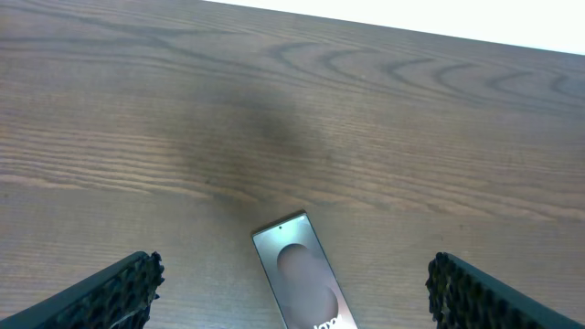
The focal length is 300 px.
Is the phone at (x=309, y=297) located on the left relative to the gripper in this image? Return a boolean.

False

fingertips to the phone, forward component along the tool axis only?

17.5cm

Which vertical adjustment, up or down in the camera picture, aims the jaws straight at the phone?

Down

